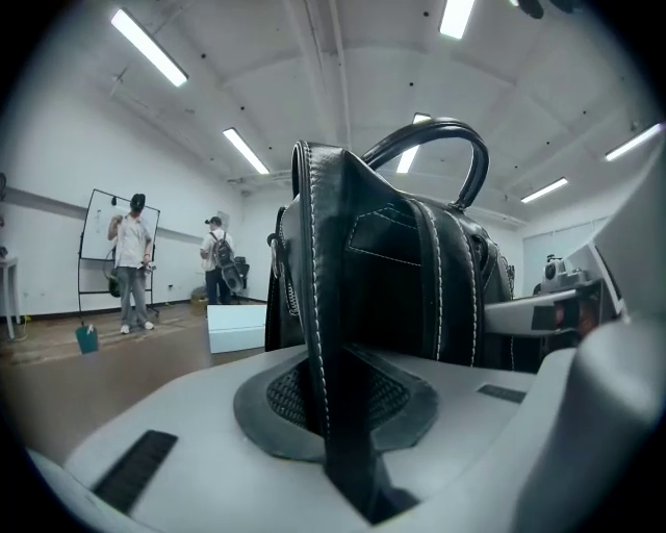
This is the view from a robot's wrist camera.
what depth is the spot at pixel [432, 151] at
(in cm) 260.7 cm
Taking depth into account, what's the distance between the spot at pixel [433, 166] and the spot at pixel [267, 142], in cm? 372.4 cm
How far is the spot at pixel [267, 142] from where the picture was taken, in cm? 257.8 cm
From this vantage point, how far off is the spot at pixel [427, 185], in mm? 3435 mm
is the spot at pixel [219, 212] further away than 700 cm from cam no
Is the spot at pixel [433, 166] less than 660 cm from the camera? yes
